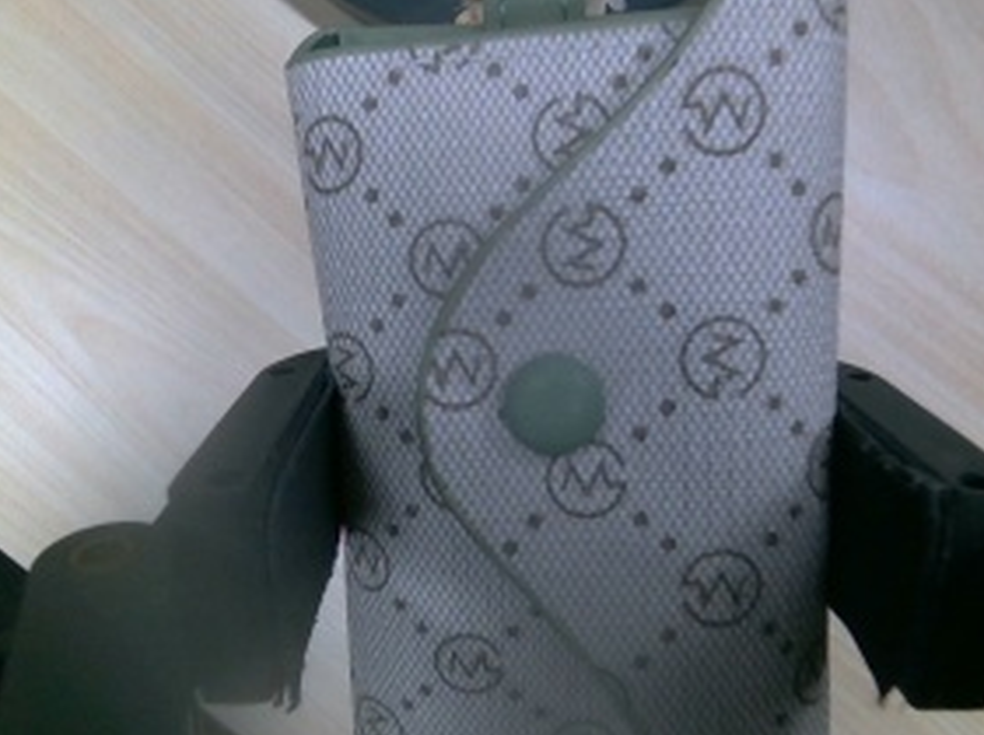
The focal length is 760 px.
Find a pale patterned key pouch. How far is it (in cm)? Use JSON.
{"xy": [572, 173], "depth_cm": 7.2}
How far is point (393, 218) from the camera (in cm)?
7.8
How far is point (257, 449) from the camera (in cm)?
7.5
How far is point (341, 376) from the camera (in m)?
0.09
